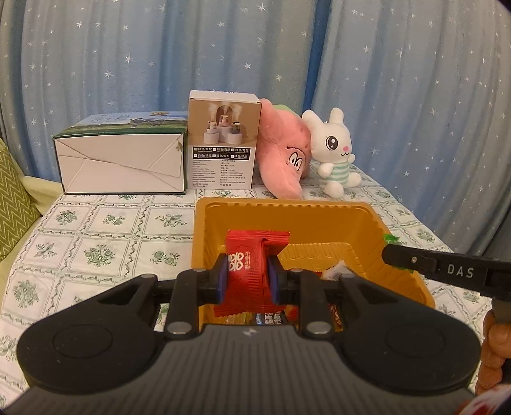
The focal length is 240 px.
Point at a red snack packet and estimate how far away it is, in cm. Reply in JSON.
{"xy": [247, 248], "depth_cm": 14.0}
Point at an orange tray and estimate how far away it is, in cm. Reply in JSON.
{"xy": [327, 232], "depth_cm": 36.2}
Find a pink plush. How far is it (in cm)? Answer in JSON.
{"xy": [283, 152], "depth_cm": 47.9}
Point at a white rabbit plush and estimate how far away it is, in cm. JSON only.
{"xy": [331, 139], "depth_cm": 45.6}
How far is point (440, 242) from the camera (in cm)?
40.0
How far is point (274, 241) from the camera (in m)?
0.145
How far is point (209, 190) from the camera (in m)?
0.481
